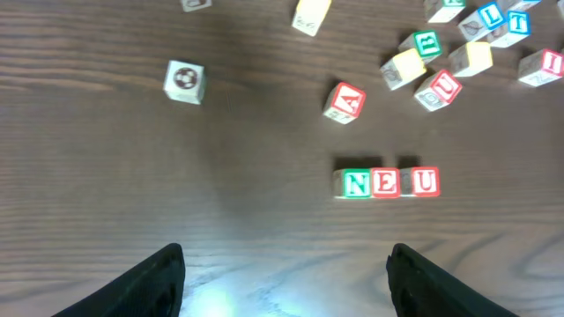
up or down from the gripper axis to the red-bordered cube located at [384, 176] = down
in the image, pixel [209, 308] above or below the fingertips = below
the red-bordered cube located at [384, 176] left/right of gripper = right
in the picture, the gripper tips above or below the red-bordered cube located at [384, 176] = below
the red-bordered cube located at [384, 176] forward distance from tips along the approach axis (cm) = 18.1
